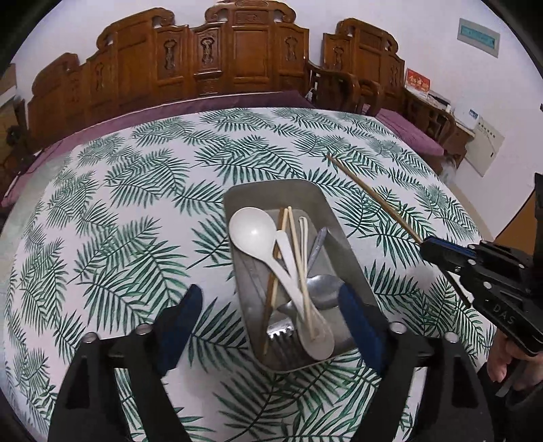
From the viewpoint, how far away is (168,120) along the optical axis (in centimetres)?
50.0

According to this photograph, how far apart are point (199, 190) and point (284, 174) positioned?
0.489 ft

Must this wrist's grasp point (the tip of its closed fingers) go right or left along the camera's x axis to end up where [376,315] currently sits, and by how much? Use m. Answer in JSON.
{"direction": "right", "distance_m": 0.049}

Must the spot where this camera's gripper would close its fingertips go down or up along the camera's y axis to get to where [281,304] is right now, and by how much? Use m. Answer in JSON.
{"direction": "down", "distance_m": 0.044}

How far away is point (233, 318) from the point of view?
0.206 m

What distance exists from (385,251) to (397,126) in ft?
3.315

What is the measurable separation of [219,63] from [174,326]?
1.295m

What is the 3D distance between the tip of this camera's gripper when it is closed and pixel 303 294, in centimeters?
8.3

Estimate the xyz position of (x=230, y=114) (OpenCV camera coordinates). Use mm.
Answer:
(-115, -332, 523)

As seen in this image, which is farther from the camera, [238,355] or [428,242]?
[238,355]

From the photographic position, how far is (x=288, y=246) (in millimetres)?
244

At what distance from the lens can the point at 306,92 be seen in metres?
1.023

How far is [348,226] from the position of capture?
11.58 inches

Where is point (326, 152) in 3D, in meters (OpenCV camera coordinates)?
(0.120, -0.172, 0.423)

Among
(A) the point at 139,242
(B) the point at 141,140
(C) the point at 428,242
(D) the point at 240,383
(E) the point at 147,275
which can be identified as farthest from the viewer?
(B) the point at 141,140

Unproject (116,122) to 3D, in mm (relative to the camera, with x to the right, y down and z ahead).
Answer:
(-853, -600, 795)

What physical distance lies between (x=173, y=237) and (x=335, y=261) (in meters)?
0.213

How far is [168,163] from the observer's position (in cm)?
36.4

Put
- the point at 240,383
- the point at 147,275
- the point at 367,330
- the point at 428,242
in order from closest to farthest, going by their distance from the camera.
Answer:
the point at 367,330 < the point at 428,242 < the point at 240,383 < the point at 147,275

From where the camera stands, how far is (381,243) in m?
0.281

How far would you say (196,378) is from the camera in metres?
0.161

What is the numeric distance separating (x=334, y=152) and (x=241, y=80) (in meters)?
0.930

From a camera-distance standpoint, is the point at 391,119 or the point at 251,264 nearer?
the point at 251,264

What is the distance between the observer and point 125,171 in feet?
1.142

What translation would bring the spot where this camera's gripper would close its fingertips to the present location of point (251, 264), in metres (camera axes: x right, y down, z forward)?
(-0.023, 0.004, 0.111)

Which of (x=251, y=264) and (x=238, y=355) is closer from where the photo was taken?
(x=238, y=355)

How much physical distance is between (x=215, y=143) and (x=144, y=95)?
97.2 centimetres
